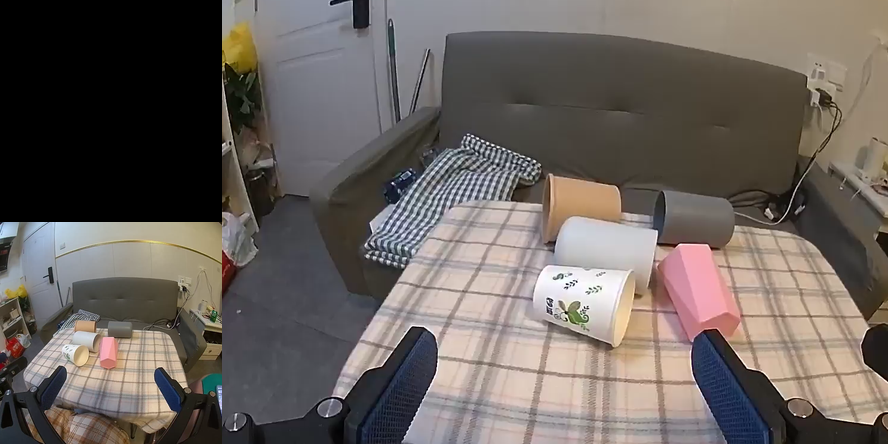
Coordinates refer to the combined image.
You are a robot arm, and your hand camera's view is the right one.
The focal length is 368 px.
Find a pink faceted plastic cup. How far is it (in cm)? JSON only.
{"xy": [697, 291], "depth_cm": 32.9}
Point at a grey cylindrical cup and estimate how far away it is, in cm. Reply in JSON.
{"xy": [695, 218], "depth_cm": 44.6}
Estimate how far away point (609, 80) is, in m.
1.001
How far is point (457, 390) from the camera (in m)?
0.278
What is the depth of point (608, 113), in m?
1.035
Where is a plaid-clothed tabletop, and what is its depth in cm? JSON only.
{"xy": [518, 398], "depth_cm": 27.7}
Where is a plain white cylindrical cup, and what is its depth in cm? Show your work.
Location: (607, 249)
Opposite edges: (555, 243), (653, 263)
Apparent size = √((653 − 555)² + (263 − 243)²) = 100 px
True size ≈ 10.2 cm
Distance from the camera = focal length × true size ÷ apparent size = 368 × 10.2 ÷ 100 = 37.5 cm
